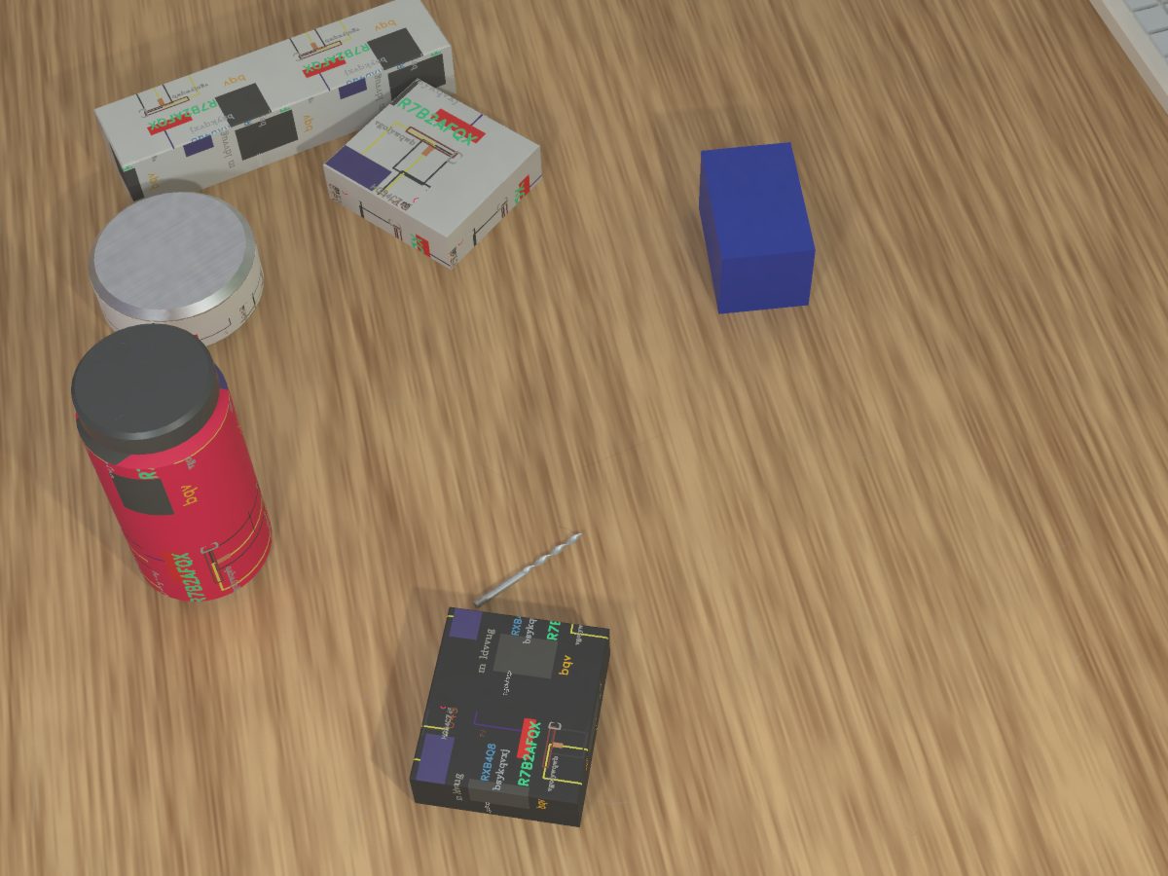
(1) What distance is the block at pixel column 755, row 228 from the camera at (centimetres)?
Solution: I'd estimate 93.1cm.
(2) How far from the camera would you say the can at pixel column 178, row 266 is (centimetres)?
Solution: About 93.8cm.
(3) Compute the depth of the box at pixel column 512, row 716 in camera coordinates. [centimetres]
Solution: The box at pixel column 512, row 716 sits about 80.3cm away.
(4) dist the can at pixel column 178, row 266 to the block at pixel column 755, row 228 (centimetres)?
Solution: Straight line: 29.1cm.
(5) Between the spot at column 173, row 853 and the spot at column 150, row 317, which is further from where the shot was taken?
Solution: The spot at column 150, row 317 is the more distant one.
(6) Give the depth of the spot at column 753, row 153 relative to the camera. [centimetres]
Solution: It's 95.9cm away.
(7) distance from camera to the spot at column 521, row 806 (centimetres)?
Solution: That's 79.4cm.
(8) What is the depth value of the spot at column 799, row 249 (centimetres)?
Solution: It's about 92.2cm away.
